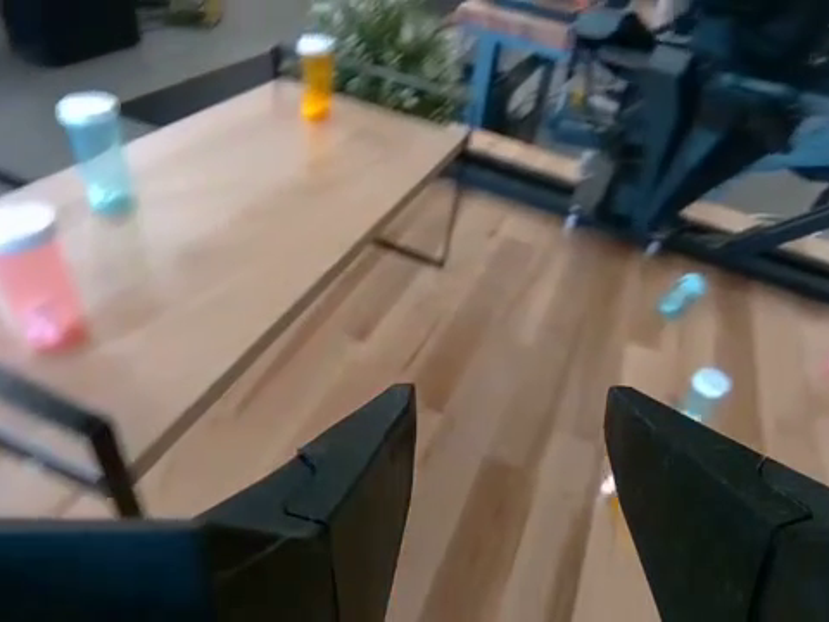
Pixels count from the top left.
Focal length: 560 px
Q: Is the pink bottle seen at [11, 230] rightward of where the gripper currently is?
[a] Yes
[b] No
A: b
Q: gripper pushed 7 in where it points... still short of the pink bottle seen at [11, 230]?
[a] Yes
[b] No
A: b
